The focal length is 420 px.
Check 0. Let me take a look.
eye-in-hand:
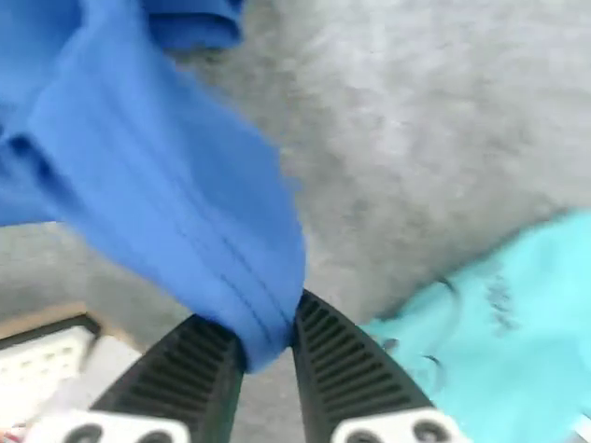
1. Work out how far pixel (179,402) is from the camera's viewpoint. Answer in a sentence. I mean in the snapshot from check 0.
The camera is 85 millimeters from pixel (179,402).
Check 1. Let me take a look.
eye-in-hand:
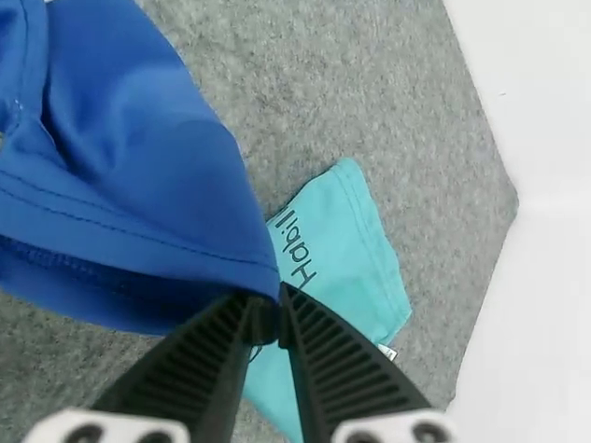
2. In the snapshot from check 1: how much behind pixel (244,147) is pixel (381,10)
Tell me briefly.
92 millimeters.
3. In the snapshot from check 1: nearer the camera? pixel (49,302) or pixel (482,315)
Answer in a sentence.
Pixel (49,302) is nearer.
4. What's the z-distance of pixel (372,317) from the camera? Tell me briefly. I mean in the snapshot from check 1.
Maybe 337 millimeters.
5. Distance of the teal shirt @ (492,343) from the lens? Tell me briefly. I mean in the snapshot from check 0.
Roughly 280 millimeters.
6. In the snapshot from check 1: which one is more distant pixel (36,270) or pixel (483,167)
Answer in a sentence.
It would be pixel (483,167).
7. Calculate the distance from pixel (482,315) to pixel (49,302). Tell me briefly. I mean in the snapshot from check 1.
Estimated: 523 millimeters.
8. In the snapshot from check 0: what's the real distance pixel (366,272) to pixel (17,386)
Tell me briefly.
206 millimeters or so.
